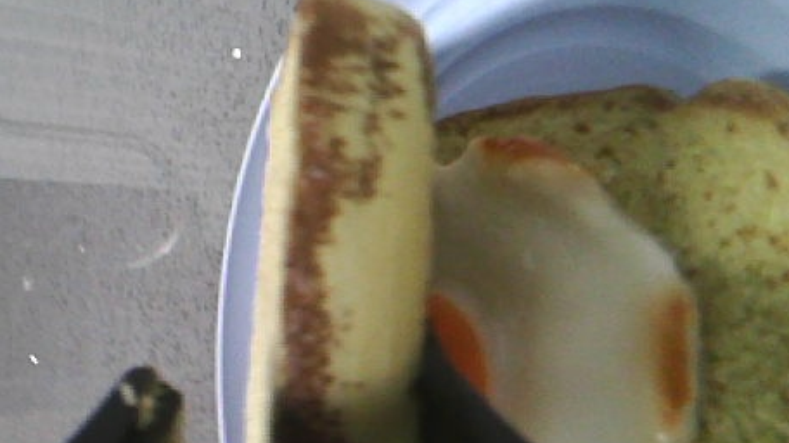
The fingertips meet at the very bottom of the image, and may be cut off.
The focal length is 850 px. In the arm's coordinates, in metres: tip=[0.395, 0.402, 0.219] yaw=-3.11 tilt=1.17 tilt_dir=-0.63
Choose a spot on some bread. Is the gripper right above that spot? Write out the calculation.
Bread: pixel (718, 172)
Going straight down, the gripper lands at: (602, 420)
Error right in the picture ≈ 0.021 m
Error up in the picture ≈ 0.038 m
Picture right, in the arm's axes = (cos(yaw), sin(yaw)) = (cos(-3.11), sin(-3.11)) = (-1.000, -0.032)
Picture up, in the arm's axes = (-sin(yaw), cos(yaw)) = (0.032, -1.000)
Move = error right · picture right + error up · picture up = 0.021 · (-1.000, -0.032) + 0.038 · (0.032, -1.000) = (-0.020, -0.039) m
New position = tip + move = (0.395, 0.402) + (-0.020, -0.039) = (0.375, 0.363) m
Distance to move = √((-0.020)² + (-0.039)²) = 0.044 m
Lined up (within 0.02 m)? 0.044 ≥ 0.02, so no
